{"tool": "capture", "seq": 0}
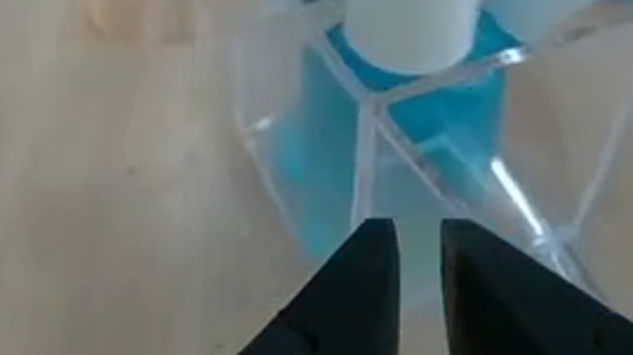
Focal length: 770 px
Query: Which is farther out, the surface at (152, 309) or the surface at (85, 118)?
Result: surface at (85, 118)
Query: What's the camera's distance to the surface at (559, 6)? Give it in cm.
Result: 14.5
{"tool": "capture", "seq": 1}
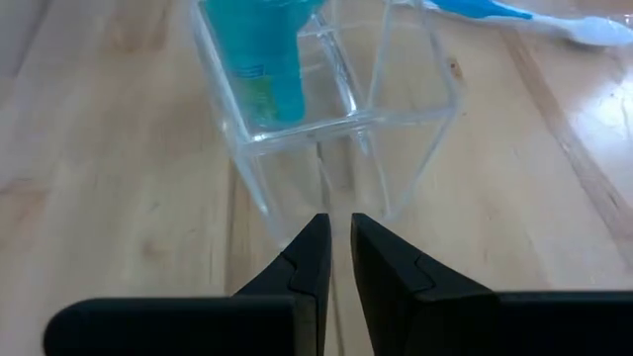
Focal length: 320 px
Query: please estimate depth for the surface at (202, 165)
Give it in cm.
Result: 16.0
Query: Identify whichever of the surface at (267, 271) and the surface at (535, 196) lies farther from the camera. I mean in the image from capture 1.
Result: surface at (535, 196)
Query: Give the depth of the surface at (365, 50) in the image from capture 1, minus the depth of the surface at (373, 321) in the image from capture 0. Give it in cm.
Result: 12.0
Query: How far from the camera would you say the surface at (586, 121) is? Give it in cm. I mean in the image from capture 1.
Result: 16.5
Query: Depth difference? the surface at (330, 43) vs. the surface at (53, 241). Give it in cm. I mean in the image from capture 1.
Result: 5.5
